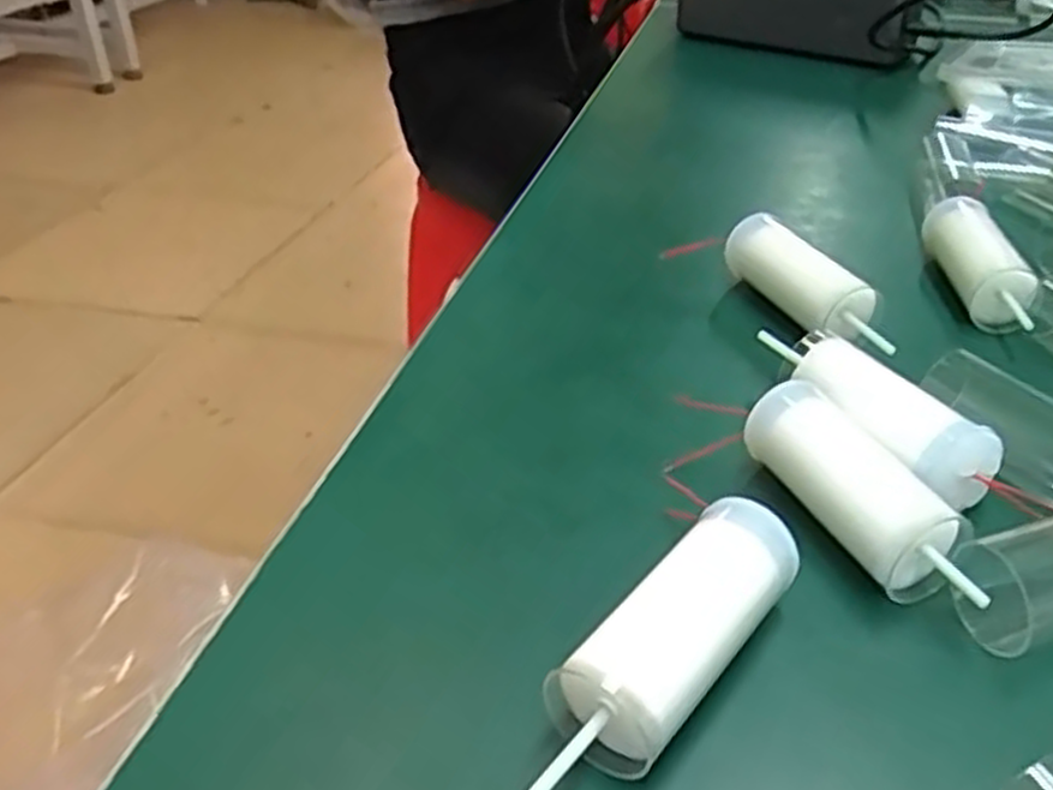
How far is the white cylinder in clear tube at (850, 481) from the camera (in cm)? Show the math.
Endpoints: (767, 392), (986, 608)
Real size ≈ 6.4 cm
Size in pixels = √((986 - 767)² + (608 - 392)²) = 308 px
Focal length ≈ 940 px
Distance = focal length × real size / size in pixels = 940 × 6.4 / 308 = 19.5 cm
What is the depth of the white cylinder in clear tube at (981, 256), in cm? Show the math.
Endpoints: (943, 199), (1031, 330)
Real size ≈ 4.9 cm
Size in pixels = √((1031 - 943)² + (330 - 199)²) = 158 px
Distance = focal length × real size / size in pixels = 940 × 4.9 / 158 = 29.2 cm
